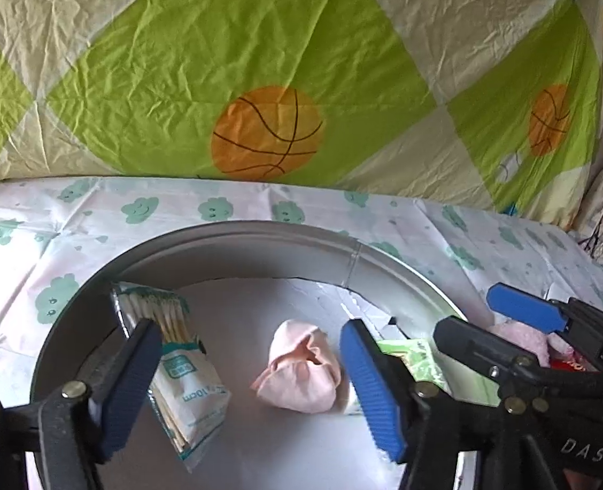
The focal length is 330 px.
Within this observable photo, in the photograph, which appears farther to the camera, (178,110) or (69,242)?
(178,110)

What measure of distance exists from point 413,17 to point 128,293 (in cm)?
44.4

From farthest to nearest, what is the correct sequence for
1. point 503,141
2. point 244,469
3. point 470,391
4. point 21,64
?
point 503,141
point 21,64
point 470,391
point 244,469

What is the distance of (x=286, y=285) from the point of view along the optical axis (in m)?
0.29

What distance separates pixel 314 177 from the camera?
0.48 meters

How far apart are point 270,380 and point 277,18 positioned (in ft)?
1.20

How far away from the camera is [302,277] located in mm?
292

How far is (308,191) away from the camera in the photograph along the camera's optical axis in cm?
47.1

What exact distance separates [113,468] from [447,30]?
0.57 metres

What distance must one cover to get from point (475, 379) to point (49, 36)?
553 millimetres

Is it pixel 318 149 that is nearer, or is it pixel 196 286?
pixel 196 286

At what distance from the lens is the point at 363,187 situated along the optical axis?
0.51 metres

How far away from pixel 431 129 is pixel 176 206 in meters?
0.39

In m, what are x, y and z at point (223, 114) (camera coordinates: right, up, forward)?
(-0.094, 0.163, 0.375)

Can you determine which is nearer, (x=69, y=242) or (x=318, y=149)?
(x=69, y=242)

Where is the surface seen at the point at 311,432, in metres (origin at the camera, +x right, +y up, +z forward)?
(0.010, -0.118, 0.184)

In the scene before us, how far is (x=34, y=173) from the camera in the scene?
1.195 feet

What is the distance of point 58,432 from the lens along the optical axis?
0.05 metres

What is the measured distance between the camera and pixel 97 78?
30.4 centimetres

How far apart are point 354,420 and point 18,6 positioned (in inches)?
22.14

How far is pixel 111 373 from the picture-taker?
0.250ft

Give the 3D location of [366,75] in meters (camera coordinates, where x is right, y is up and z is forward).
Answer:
(0.090, 0.215, 0.376)

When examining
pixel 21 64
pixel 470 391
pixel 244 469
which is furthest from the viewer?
pixel 21 64
